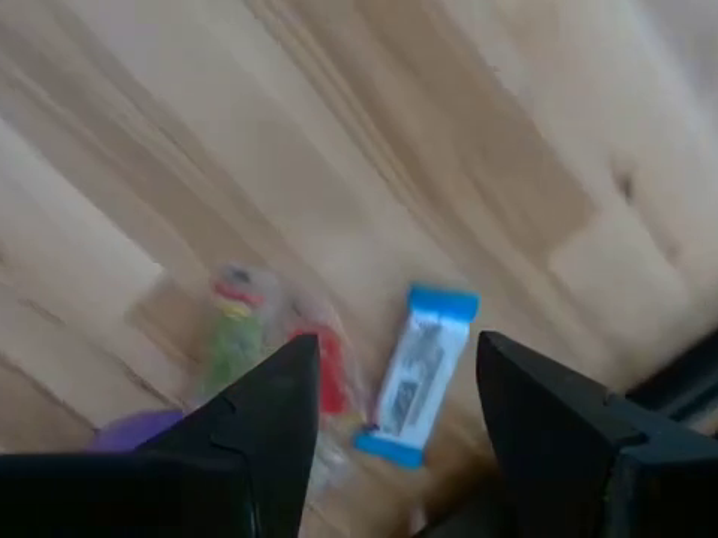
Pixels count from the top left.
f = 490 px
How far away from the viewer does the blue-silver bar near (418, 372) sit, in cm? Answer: 22.9cm.
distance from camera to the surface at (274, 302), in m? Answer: 0.228m.
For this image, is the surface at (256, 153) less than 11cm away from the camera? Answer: Nope.
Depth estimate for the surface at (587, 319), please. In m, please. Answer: 0.237m.
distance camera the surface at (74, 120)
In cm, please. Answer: 20.1cm.
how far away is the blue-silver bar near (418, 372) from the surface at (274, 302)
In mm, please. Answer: 75mm.
